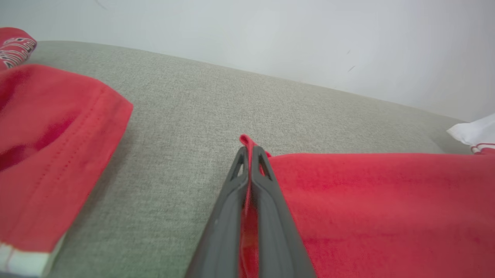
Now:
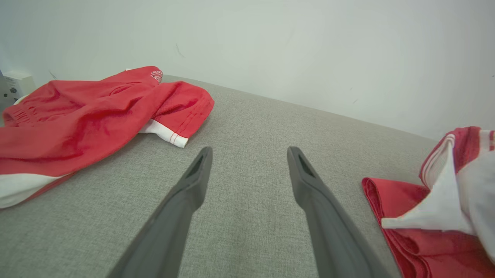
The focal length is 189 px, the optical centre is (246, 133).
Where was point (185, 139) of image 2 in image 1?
[39, 257]
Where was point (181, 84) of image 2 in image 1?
[28, 74]
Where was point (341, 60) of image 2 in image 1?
[339, 13]
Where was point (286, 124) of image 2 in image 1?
[286, 129]
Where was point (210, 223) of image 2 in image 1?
out of view
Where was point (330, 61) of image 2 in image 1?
[325, 13]
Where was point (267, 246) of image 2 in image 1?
out of view
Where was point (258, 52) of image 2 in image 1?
out of view
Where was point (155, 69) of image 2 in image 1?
[14, 35]
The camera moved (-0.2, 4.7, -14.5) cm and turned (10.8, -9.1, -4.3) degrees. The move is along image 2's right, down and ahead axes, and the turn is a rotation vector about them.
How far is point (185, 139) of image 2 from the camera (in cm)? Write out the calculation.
Same point in image 1: (39, 257)
Lens distortion: too large to triangulate
Depth by eye: about 21.1 cm
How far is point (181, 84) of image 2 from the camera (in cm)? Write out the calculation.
Same point in image 1: (28, 74)
Lens distortion: too large to triangulate
Depth by eye: about 25.0 cm
